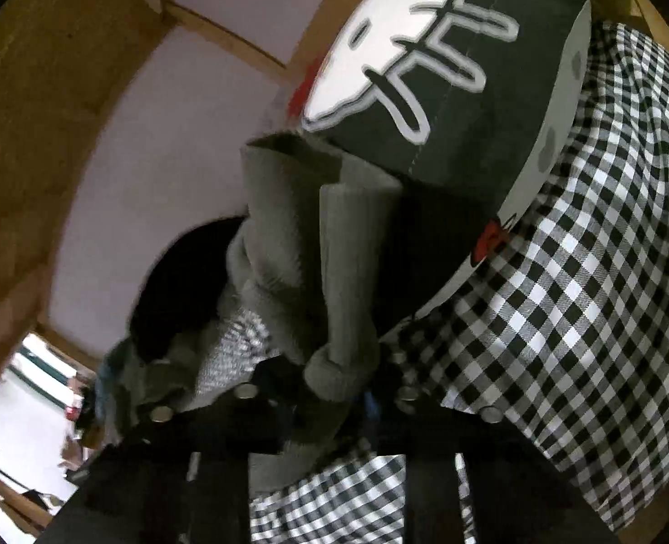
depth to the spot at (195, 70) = 0.872 m
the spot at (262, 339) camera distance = 0.373 m
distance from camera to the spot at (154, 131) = 0.925 m
